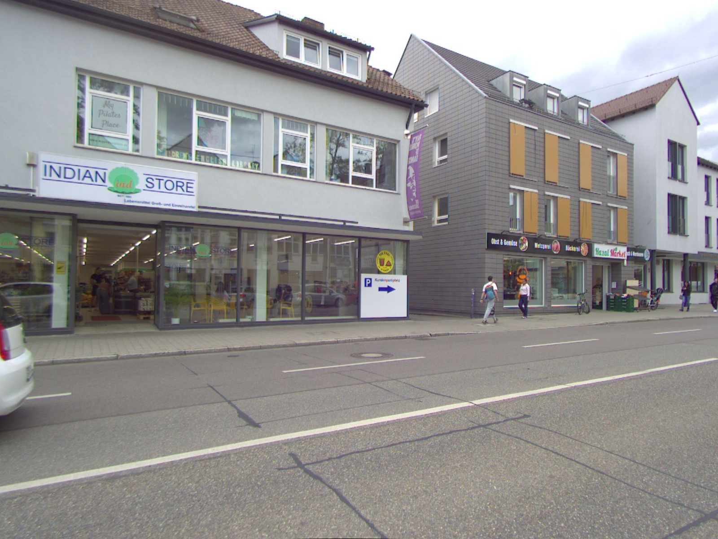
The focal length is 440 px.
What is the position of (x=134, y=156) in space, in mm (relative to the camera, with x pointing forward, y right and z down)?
(11824, -6083, -2922)

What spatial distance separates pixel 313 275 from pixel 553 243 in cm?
1148

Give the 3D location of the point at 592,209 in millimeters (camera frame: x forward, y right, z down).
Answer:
(23050, 11966, -2963)

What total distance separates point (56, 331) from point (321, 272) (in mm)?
15648

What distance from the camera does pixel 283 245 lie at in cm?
1896

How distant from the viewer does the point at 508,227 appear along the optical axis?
64.0ft

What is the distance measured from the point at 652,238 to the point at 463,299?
14728mm

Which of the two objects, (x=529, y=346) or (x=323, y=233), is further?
(x=323, y=233)

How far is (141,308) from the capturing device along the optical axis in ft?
51.4

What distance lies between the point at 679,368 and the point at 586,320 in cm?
1021

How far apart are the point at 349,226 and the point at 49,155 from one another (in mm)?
8129

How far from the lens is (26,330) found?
12.7 feet

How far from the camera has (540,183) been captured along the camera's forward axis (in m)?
20.9

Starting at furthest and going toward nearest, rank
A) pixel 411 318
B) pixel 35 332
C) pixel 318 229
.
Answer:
pixel 411 318, pixel 318 229, pixel 35 332

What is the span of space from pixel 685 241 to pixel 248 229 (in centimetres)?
2788

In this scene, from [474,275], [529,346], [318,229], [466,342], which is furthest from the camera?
[474,275]

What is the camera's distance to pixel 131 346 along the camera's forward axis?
901cm

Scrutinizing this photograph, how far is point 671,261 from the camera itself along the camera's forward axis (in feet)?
109

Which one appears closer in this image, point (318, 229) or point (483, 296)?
point (318, 229)

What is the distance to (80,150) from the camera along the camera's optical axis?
1115cm

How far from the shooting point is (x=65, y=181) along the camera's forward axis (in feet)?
33.4

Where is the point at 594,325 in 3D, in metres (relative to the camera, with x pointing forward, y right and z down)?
(14.52, 7.65, 1.76)

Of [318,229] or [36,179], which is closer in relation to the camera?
[36,179]
